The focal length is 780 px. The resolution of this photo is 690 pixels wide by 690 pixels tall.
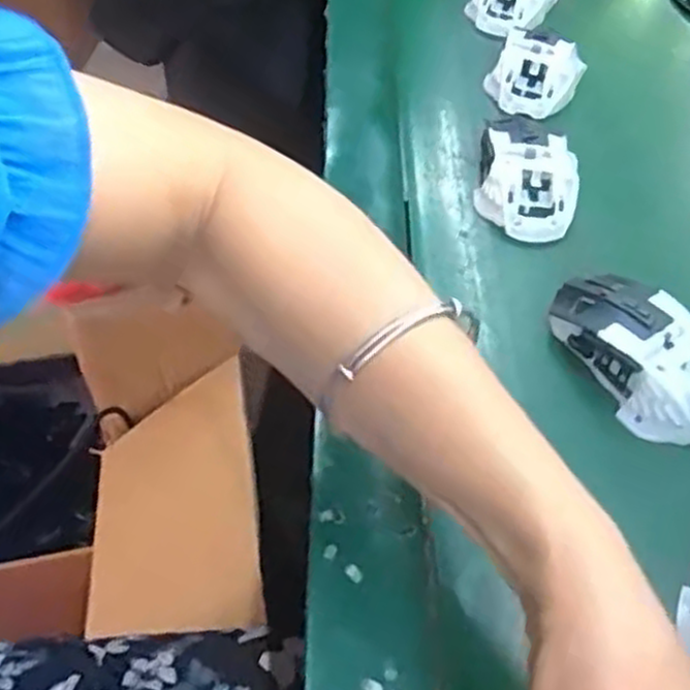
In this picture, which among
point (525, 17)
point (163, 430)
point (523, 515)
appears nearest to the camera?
point (523, 515)

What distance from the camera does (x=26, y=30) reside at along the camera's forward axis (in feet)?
0.843

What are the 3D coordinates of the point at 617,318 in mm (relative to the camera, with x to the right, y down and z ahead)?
(143, -14, 396)

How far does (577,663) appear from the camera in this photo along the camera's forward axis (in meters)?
0.235

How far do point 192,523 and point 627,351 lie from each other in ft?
1.593

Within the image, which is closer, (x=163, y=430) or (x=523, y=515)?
(x=523, y=515)

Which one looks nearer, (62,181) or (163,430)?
(62,181)

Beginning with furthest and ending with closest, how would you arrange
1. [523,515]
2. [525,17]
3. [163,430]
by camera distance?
[163,430]
[525,17]
[523,515]

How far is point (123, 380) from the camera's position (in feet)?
2.451

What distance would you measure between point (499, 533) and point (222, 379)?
1.696 feet

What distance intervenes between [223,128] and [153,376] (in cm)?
45.7

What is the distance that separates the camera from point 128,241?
301 mm

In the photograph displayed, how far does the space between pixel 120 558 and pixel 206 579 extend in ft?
0.266

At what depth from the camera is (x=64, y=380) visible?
50.08 inches

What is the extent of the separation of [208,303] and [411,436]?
0.363 feet

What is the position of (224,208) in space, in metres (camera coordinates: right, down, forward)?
(-0.044, -0.054, 0.303)

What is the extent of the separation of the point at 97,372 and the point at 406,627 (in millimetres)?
467

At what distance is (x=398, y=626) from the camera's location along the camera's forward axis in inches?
13.58

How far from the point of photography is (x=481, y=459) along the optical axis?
258mm

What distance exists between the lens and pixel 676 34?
642 millimetres

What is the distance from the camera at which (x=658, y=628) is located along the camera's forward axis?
238 mm

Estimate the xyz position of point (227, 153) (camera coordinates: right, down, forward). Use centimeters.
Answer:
(-4.6, -7.8, 31.5)
